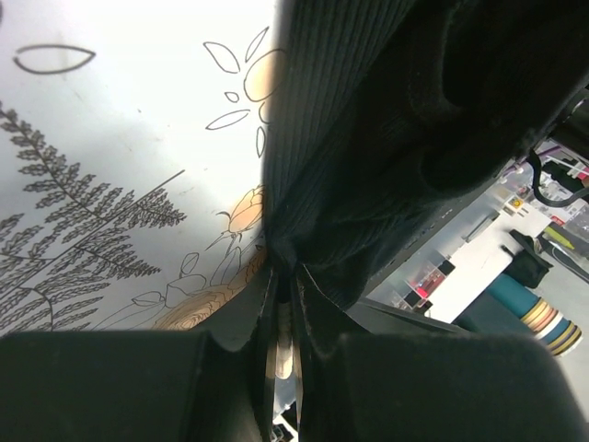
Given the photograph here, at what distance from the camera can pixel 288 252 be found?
0.135 metres

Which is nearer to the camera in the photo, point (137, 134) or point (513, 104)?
point (137, 134)

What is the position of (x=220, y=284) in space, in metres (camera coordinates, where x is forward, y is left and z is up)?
(0.133, 0.025, -0.022)

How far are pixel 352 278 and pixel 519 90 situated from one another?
0.311ft

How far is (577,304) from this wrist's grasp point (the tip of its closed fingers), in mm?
2668

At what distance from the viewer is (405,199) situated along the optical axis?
123mm

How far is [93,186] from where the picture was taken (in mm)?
69

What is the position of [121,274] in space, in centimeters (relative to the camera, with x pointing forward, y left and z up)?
(9.2, 4.2, -1.3)

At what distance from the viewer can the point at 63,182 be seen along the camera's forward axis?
0.064 meters

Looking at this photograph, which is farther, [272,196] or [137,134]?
[272,196]

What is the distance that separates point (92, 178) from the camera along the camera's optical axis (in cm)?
6.7

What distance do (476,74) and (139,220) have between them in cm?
10.3

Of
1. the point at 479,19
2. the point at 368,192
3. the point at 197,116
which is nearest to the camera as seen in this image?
the point at 197,116

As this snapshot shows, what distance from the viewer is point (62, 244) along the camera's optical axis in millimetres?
73

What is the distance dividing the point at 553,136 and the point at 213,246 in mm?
425

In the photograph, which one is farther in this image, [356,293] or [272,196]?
[356,293]

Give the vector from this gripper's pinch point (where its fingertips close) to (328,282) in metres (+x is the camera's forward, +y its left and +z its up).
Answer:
(0.011, -0.019, -0.008)

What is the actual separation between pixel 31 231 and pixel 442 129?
11.0 cm

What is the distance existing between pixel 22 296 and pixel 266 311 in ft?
0.182

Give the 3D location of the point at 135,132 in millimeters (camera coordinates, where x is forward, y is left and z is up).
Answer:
(67, 28, 17)

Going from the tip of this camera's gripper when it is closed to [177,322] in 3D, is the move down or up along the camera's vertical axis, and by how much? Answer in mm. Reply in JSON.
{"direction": "down", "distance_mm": 18}

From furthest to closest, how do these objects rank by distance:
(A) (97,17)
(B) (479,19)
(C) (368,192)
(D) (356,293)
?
(D) (356,293)
(C) (368,192)
(B) (479,19)
(A) (97,17)

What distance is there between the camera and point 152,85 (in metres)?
0.062

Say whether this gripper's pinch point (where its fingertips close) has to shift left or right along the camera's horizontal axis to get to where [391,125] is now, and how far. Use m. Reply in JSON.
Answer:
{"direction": "right", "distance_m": 0.033}

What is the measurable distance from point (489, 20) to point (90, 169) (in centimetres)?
10.9

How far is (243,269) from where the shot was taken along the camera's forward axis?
0.451 feet

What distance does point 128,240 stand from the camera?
8.5 cm
